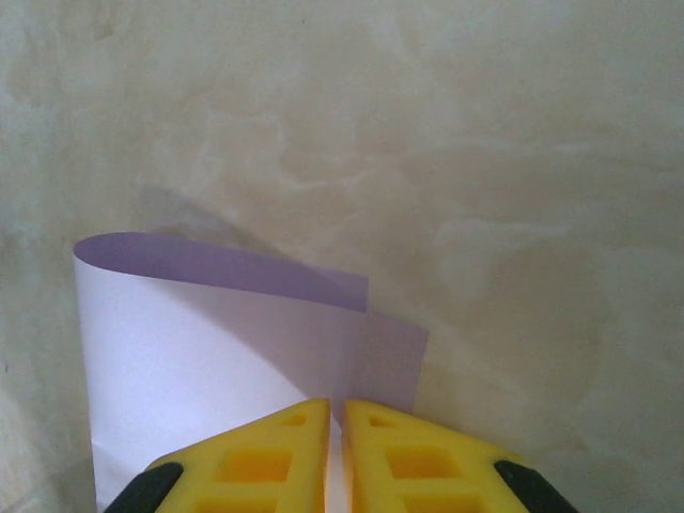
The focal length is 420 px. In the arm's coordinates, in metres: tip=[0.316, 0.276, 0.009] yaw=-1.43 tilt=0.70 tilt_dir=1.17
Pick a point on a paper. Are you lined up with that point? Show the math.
Paper: at (207, 337)
Going straight down, the gripper lands at: (345, 419)
Offset right in the image ≈ -0.037 m
Offset up in the image ≈ 0.014 m
Image right, in the arm's axes = (cos(yaw), sin(yaw)) = (cos(-1.43), sin(-1.43)) = (0.140, -0.990)
Image up, in the arm's axes = (-sin(yaw), cos(yaw)) = (0.990, 0.140)
Move = offset right × image right + offset up × image up = -0.037 × (0.140, -0.990) + 0.014 × (0.990, 0.140) = (0.009, 0.039) m
Target = tip + move = (0.316, 0.276) + (0.009, 0.039) = (0.325, 0.315) m
Distance to move = √(0.009² + 0.039²) = 0.040 m
Lined up (within 0.02 m)? 0.040 ≥ 0.02, so no
